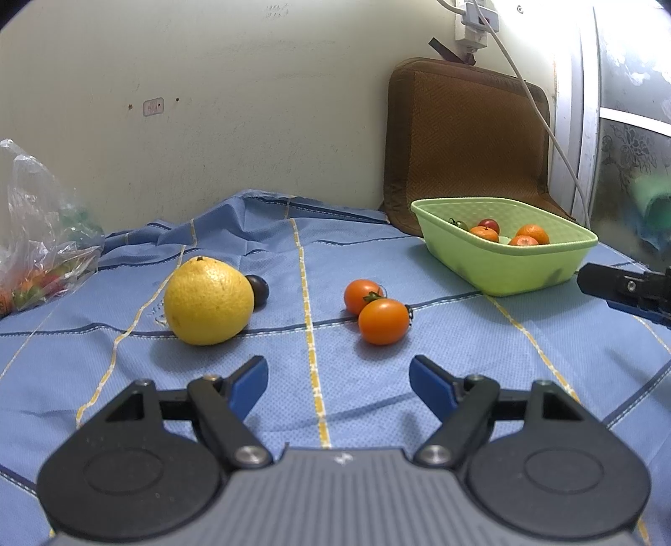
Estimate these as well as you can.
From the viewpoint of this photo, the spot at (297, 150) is 43 centimetres away.
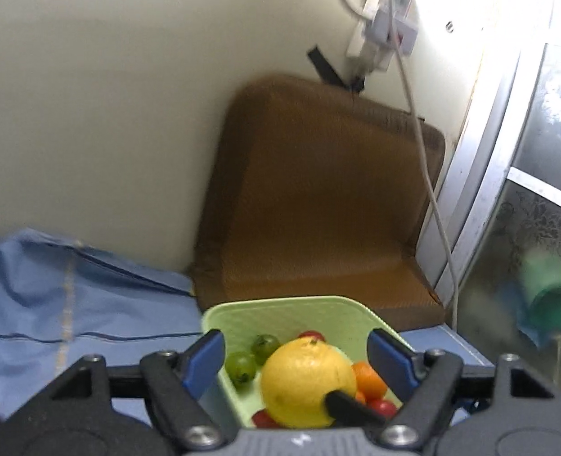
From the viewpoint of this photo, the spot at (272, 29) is 34 centimetres away.
